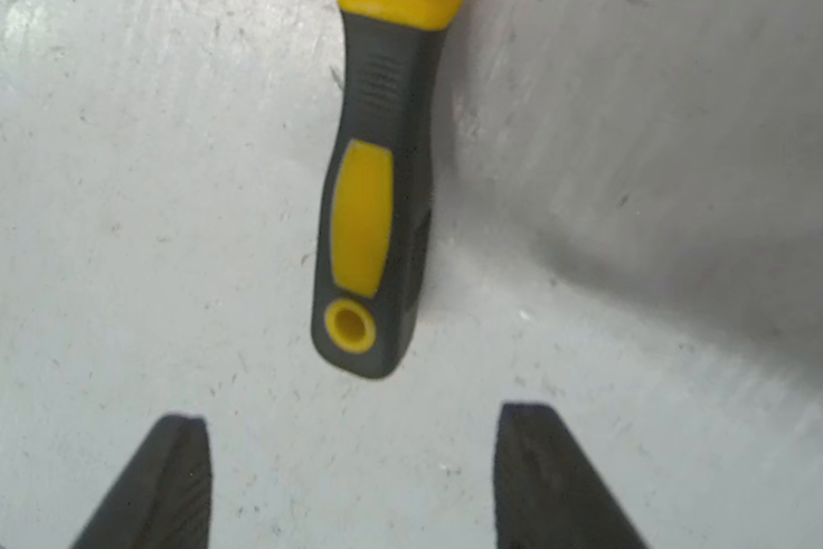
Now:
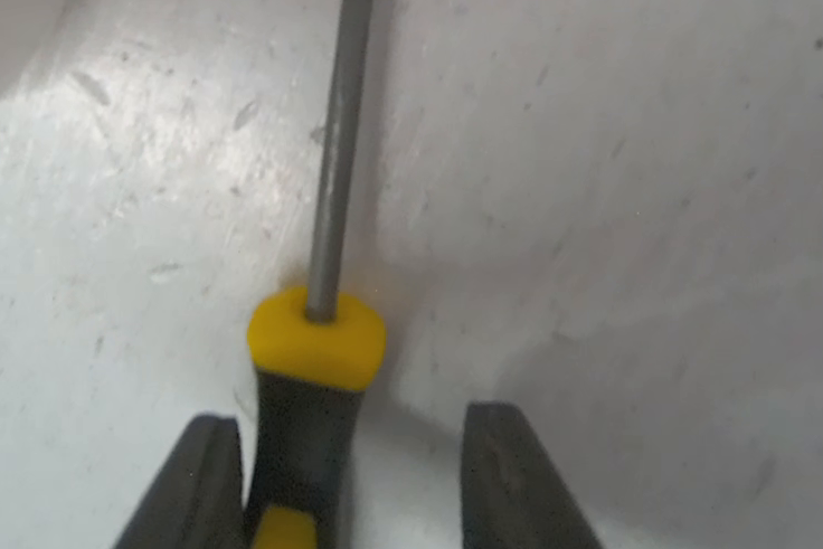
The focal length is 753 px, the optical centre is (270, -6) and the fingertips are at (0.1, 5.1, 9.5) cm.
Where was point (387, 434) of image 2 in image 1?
[465, 102]
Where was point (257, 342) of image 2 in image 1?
out of view
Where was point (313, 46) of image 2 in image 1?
out of view
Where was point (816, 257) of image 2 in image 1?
out of view
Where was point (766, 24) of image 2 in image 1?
out of view
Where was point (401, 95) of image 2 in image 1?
out of view
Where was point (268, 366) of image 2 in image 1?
[354, 9]
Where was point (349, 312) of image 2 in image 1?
out of view
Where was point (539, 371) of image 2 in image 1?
[612, 32]
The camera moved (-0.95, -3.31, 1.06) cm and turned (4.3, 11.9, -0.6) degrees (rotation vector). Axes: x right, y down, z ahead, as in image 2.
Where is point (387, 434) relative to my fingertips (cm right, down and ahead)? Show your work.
Same point in image 1: (465, 102)
Lens distortion: small, but non-square pixels can throw off triangulation
Depth by eye ≈ 10.4 cm
Right of the camera ≈ 1.6 cm
Down from the camera ≈ 5.7 cm
Offset = (right, down, depth) − fingertips = (1.6, 5.7, 10.4) − (0.1, 5.1, 9.5) = (1.5, 0.6, 0.9) cm
Between the fingers? maybe
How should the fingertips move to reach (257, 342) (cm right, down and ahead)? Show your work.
Same point in image 1: out of view, so can't triangulate
Depth by eye ≈ 9.6 cm
Right of the camera ≈ -0.2 cm
Down from the camera ≈ 4.1 cm
Offset = (right, down, depth) − fingertips = (-0.2, 4.1, 9.6) − (0.1, 5.1, 9.5) = (-0.3, -1.0, 0.1) cm
Between the fingers? yes
